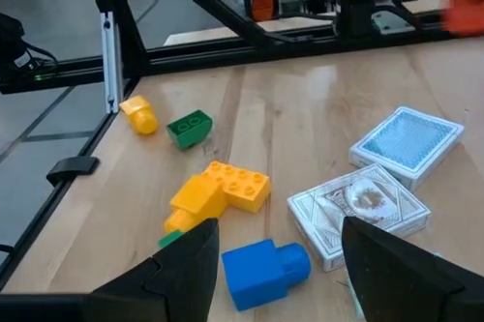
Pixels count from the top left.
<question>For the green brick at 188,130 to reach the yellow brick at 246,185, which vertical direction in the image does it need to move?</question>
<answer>down</answer>
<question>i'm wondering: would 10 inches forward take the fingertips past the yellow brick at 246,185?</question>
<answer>yes</answer>
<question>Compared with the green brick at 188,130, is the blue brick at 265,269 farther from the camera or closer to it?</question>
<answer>closer</answer>
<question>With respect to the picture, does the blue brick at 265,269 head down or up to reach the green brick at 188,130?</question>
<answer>up</answer>
